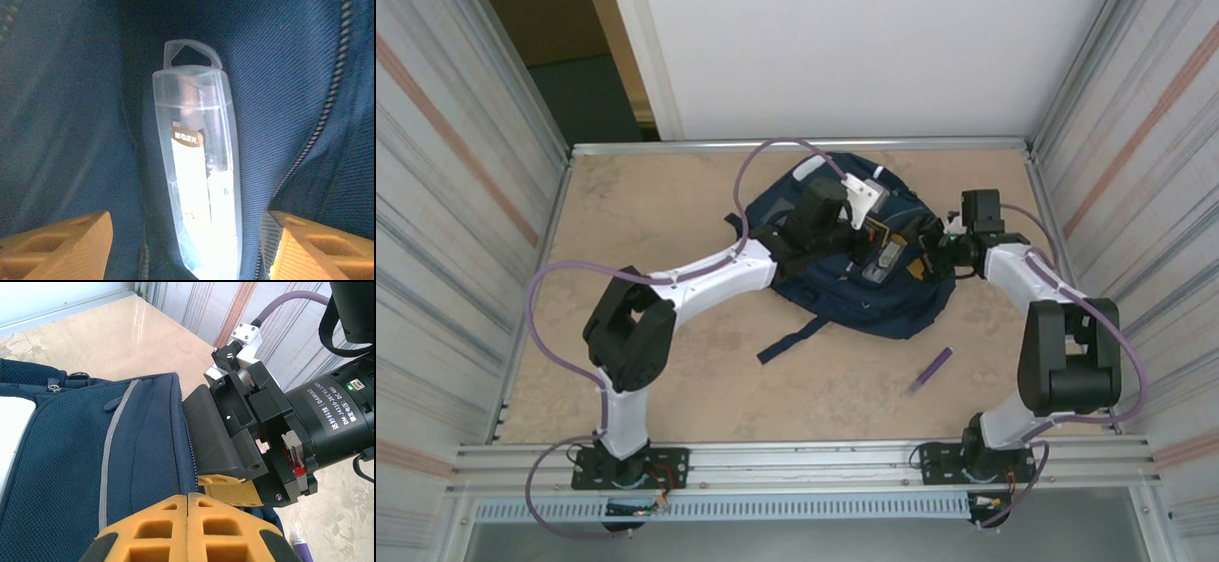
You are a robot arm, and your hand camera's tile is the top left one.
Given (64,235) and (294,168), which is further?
(294,168)

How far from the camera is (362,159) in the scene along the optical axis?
0.253 feet

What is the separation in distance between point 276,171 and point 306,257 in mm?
49

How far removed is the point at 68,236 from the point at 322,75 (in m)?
0.097

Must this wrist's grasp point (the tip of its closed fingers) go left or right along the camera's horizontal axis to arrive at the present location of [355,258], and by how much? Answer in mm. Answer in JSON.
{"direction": "right", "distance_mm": 44}

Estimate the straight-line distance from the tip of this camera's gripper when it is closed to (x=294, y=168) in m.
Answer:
0.051

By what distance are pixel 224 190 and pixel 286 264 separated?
5.2 centimetres

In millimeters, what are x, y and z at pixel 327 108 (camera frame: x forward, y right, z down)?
(82, 51, -11)

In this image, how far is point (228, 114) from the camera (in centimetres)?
11.0

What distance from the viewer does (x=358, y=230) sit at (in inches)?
3.14

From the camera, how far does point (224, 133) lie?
0.366 feet

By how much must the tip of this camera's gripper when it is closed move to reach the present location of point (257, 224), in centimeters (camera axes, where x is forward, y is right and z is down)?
(2.9, 3.8, 1.2)

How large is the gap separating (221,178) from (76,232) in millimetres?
71

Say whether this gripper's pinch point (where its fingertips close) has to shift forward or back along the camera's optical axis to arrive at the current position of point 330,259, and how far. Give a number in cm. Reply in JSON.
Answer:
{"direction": "back", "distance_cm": 3.5}

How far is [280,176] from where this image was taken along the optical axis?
4.15 inches

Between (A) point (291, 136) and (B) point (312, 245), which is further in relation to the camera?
(A) point (291, 136)

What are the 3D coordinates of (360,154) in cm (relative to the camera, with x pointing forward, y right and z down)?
(7.8, 6.0, 0.5)

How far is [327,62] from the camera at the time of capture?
75 millimetres

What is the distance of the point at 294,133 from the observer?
0.094 m

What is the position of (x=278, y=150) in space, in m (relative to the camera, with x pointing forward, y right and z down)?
(0.102, 0.042, 0.005)

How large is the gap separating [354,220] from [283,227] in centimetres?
2.8

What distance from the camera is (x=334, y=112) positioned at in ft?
0.268

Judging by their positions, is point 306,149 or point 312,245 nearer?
point 312,245

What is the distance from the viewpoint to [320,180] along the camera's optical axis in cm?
9.1
